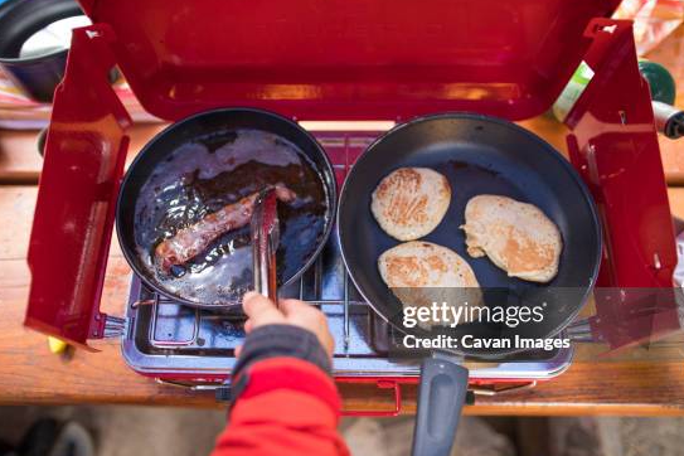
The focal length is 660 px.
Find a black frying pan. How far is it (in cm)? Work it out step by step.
Position in the image: (219, 182)
Edges: (121, 245), (325, 156)
Span in pixels = √((325 - 121)² + (245 - 156)²) = 223 px
Actual span ≈ 24.6 cm
Depth = focal length · actual span / span in pixels = 660 · 24.6 / 223 = 72.8 cm
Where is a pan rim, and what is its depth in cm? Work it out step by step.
Position in the image: (515, 129)
Edges: (352, 166), (601, 257)
Span in pixels = √((601 - 352)² + (257 - 166)²) = 265 px
Actual span ≈ 29.2 cm
Depth = focal length · actual span / span in pixels = 660 · 29.2 / 265 = 72.7 cm
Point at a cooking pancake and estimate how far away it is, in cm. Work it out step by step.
Position in the image: (513, 237)
Edges: (466, 207), (558, 265)
Span in pixels = √((558 - 466)² + (265 - 207)²) = 109 px
Actual span ≈ 12.1 cm
Depth = focal length · actual span / span in pixels = 660 · 12.1 / 109 = 73.3 cm
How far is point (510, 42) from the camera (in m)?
0.712
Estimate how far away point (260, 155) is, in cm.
74.8
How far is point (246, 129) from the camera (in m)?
0.755
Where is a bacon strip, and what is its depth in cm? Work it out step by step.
Position in the image: (210, 229)
Edges: (156, 260), (286, 187)
Span in pixels = √((286 - 156)² + (260 - 187)²) = 149 px
Actual span ≈ 15.7 cm
Depth = focal length · actual span / span in pixels = 660 · 15.7 / 149 = 69.5 cm
